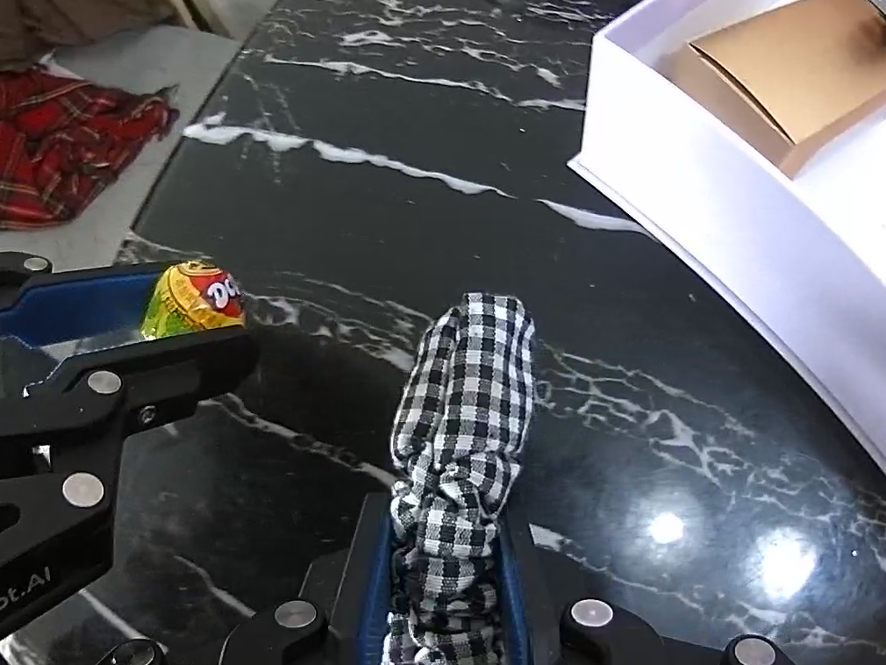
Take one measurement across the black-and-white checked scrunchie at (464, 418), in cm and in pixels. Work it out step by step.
Physical size ≈ 2.3 cm
Edge pixels: (389, 499), (503, 511)
Size in the image = sqrt((503 - 389)^2 + (511 - 499)^2) = 115 px
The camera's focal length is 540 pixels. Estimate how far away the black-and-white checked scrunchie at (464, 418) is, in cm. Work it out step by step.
Distance = focal length * physical size / size in the image = 540 * 2.3 / 115 = 10.8 cm
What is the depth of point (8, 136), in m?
0.470
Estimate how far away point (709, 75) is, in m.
0.123
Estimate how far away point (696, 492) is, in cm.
13.4
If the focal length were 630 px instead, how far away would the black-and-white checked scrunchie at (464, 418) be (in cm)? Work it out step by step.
Distance = focal length * physical size / size in the image = 630 * 2.3 / 115 = 12.6 cm
